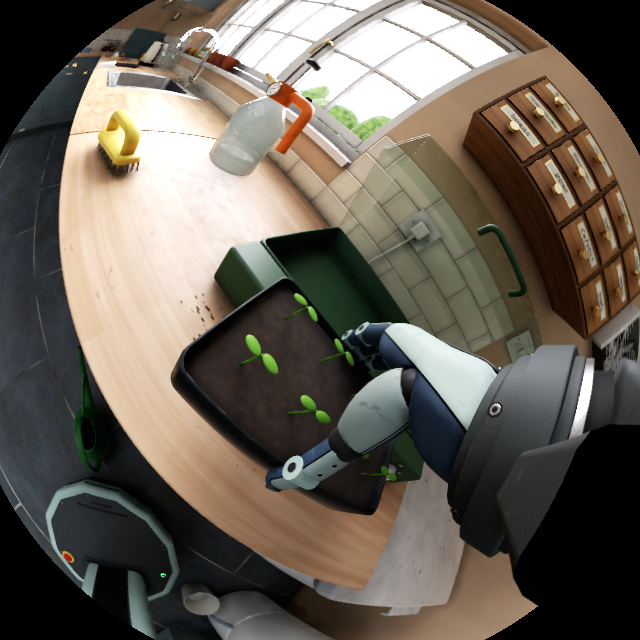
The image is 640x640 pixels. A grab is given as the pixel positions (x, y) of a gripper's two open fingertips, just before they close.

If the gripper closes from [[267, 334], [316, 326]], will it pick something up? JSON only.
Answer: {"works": false, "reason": "blocked"}

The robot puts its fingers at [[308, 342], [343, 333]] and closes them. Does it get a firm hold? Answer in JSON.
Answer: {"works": false, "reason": "finger_hits_object"}

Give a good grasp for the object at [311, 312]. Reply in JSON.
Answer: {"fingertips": [[267, 320], [307, 315]]}

